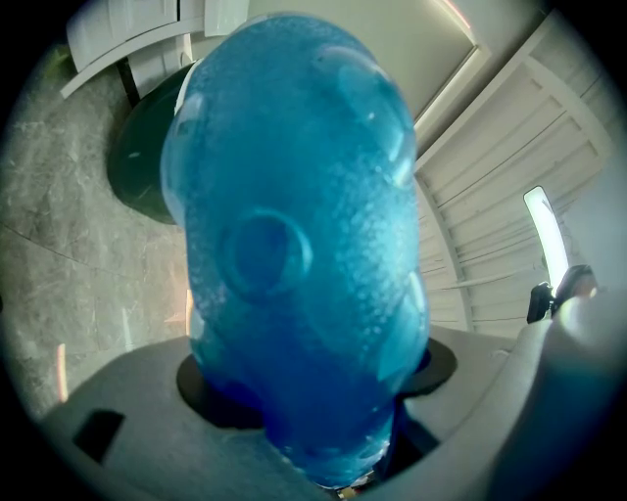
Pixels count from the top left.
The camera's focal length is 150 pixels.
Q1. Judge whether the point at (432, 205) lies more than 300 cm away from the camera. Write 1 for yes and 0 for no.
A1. 0

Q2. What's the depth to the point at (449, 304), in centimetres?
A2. That's 141.8 cm.

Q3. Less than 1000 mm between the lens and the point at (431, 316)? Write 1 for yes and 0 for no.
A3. 0

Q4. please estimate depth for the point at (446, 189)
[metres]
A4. The depth is 1.358 m.

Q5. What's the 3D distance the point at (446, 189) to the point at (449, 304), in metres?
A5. About 1.427 m.

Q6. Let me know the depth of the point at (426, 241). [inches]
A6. 67.1 in from the camera.

